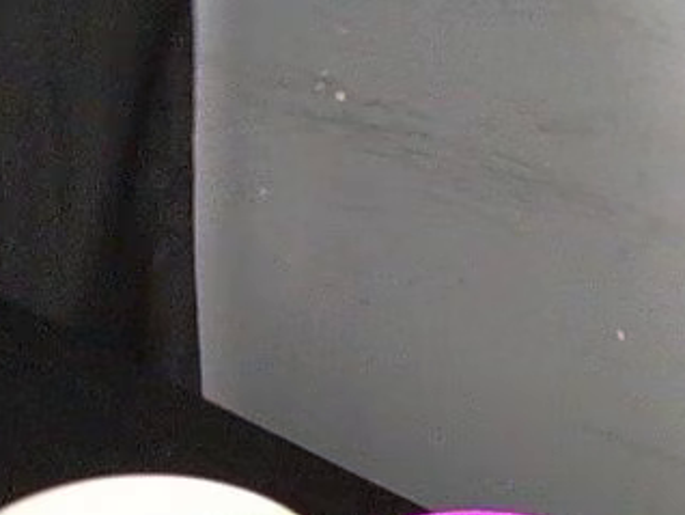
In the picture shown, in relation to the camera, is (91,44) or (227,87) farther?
(227,87)

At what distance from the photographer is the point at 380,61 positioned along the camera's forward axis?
2.671ft

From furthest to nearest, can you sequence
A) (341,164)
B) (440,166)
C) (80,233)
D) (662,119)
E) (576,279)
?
(80,233)
(341,164)
(440,166)
(576,279)
(662,119)

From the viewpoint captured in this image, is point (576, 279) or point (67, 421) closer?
point (67, 421)

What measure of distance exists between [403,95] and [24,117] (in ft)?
1.246

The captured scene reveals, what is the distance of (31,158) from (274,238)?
256 millimetres

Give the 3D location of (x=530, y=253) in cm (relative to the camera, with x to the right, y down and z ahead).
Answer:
(16.7, -0.3, 74.5)

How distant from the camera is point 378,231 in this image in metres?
0.843

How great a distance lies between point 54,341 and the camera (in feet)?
2.178

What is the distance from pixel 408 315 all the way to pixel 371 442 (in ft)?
0.503

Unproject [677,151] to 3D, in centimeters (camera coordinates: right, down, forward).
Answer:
(26.3, -8.3, 65.6)

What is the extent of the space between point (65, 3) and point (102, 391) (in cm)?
44.4

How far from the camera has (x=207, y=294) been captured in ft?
3.298

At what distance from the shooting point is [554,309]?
739 millimetres

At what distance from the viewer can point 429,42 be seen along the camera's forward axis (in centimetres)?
78.0

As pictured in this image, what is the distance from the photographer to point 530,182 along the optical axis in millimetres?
736

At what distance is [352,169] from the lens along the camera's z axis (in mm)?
853

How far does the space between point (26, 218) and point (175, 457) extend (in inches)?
19.04

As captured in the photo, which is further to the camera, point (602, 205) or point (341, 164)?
point (341, 164)

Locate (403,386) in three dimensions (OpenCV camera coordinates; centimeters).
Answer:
(6.3, 13.2, 85.3)

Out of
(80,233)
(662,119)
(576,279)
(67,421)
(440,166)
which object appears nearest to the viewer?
(67,421)

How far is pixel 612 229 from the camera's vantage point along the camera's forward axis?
27.42 inches

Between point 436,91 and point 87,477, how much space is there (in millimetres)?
466
